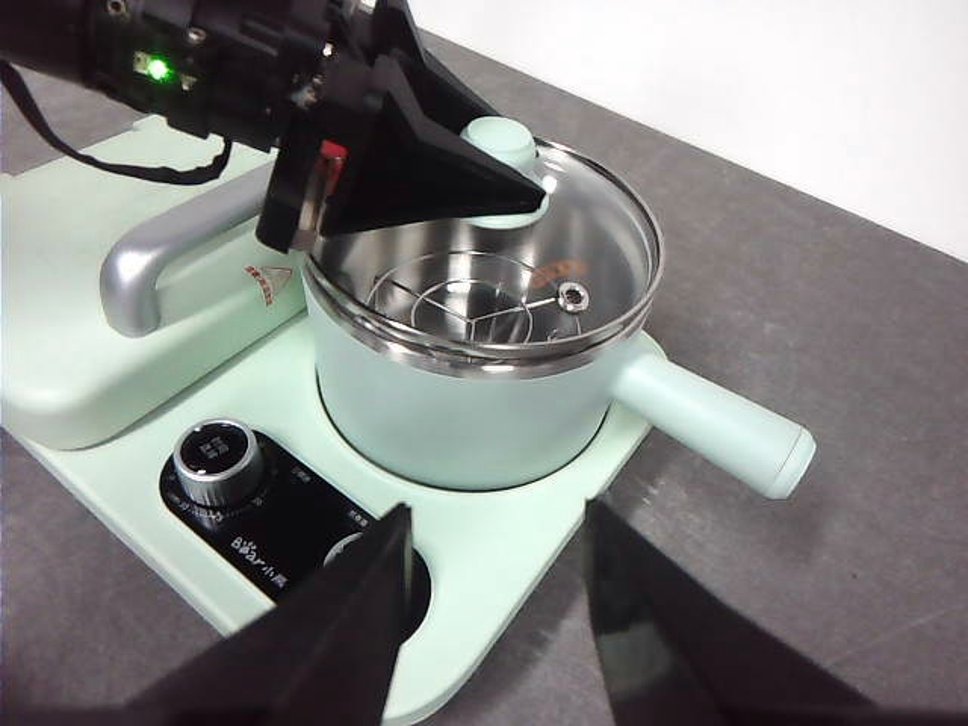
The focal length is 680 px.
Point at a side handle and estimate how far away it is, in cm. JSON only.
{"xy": [142, 253], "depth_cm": 28.7}
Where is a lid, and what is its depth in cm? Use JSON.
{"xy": [546, 288], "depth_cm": 32.3}
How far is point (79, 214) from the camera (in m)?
0.354
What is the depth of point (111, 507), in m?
0.286
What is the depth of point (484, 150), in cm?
26.3
